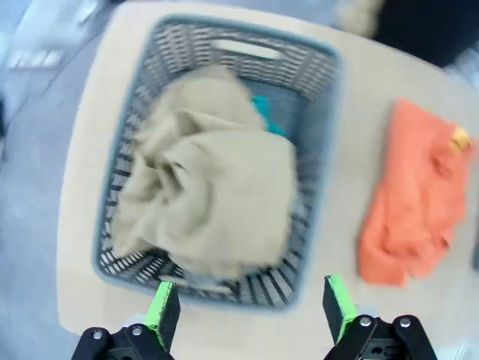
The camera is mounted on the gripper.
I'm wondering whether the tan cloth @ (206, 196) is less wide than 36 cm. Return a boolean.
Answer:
True
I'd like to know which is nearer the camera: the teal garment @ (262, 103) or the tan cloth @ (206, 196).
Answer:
The tan cloth.
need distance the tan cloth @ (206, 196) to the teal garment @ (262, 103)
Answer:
Roughly 18.4 cm.
